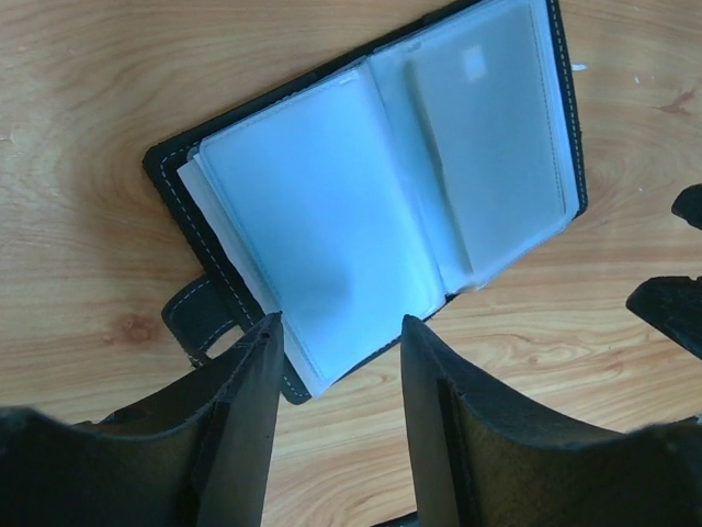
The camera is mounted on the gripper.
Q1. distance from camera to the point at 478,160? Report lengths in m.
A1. 0.173m

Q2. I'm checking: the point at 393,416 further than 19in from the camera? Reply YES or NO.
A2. NO

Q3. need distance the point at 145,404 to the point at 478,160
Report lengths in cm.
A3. 13.8cm

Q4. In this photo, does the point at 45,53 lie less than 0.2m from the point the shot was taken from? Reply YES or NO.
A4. YES

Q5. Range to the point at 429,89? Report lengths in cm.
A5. 15.6cm

